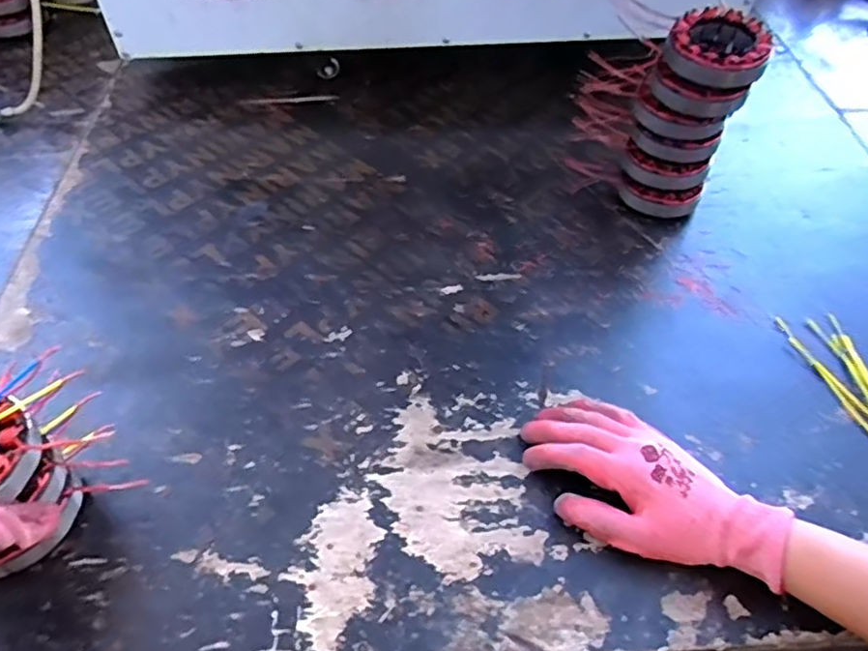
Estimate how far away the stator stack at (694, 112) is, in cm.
61.8
